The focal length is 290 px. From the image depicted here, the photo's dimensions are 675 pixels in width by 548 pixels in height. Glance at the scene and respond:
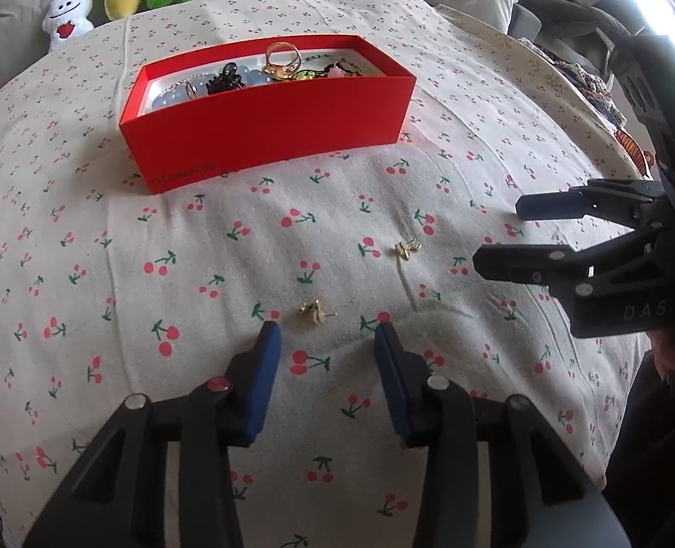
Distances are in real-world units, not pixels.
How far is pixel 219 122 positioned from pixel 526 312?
0.200 m

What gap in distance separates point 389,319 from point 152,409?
0.340ft

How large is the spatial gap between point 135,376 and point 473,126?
32.0 cm

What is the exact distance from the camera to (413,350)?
122 millimetres

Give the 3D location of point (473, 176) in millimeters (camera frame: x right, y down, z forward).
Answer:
(104, -72, 190)

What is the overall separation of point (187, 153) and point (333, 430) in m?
0.158

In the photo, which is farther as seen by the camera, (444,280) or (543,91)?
(543,91)

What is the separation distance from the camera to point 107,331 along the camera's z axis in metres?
0.103

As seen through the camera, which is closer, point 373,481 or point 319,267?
point 373,481

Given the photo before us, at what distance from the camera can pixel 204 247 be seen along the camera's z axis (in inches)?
5.33

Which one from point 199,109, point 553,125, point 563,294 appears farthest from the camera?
point 553,125

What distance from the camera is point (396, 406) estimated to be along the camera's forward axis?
80 millimetres

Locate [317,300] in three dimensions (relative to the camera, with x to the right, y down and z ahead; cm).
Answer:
(-0.9, 1.2, 13.2)

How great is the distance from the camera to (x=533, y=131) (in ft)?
0.843

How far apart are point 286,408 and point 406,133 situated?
204mm

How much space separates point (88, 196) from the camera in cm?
12.8

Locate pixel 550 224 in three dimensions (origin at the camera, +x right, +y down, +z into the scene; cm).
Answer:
(17.3, -3.7, 18.1)

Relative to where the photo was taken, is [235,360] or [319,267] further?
[319,267]

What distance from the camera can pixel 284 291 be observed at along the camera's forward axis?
13.2cm

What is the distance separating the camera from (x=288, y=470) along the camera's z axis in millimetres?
90

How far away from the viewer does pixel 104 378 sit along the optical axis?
92 millimetres

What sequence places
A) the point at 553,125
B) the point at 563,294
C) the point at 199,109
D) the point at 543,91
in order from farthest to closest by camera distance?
the point at 543,91, the point at 553,125, the point at 199,109, the point at 563,294

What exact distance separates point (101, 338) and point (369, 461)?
13.4 centimetres
